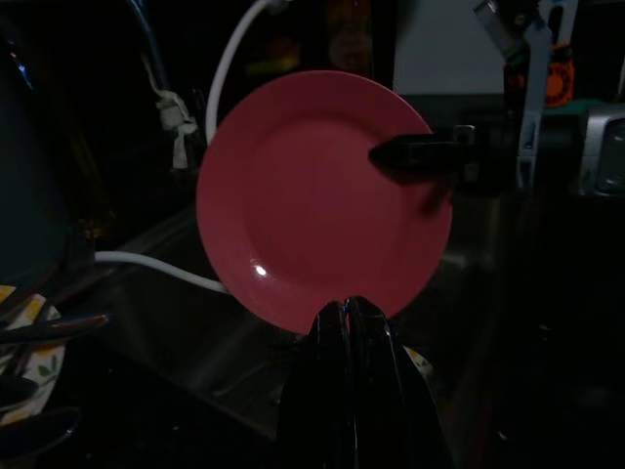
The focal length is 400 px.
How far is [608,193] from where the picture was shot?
227 millimetres

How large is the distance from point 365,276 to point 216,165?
15.6 centimetres

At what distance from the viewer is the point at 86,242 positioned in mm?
411

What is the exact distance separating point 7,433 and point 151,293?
0.262 meters

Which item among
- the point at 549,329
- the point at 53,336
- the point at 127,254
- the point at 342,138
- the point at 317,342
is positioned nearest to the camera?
the point at 317,342

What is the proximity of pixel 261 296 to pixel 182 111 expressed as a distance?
28.3 centimetres

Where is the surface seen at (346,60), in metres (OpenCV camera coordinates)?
(0.051, -0.299, 0.688)

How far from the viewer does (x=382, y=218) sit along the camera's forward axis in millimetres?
317

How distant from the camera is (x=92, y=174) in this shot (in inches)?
16.07

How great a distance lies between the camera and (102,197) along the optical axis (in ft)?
1.389

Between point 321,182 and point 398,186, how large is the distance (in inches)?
2.47

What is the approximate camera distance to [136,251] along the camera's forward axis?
1.414 ft

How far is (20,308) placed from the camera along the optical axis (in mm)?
234

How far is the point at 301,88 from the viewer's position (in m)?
0.305

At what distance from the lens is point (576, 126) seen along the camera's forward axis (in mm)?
232

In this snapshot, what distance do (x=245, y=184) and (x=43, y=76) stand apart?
8.38 inches

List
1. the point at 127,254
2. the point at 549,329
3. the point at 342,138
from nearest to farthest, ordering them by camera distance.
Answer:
the point at 549,329, the point at 342,138, the point at 127,254

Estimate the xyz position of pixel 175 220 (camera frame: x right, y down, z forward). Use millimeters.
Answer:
(-172, -14, 479)

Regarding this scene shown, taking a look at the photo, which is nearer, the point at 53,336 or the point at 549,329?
the point at 53,336

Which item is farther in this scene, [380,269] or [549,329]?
[380,269]

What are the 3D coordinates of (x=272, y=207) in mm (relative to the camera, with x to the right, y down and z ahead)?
(-38, -21, 340)

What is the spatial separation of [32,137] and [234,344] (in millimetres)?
337

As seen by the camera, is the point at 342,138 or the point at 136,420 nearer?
the point at 136,420
